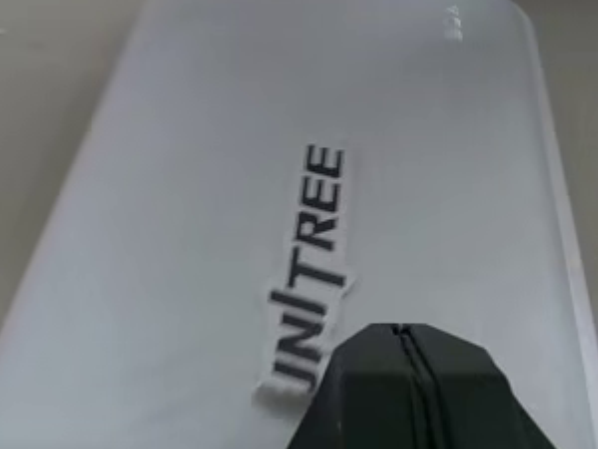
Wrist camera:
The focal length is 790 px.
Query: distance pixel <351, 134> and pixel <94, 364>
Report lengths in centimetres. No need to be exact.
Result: 6 centimetres or so.
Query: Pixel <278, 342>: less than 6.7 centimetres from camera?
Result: No.
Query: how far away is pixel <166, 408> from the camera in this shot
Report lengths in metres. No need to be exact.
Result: Pixel <166, 408> sits about 0.11 metres away.
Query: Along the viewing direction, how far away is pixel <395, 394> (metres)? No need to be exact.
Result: About 0.07 metres.
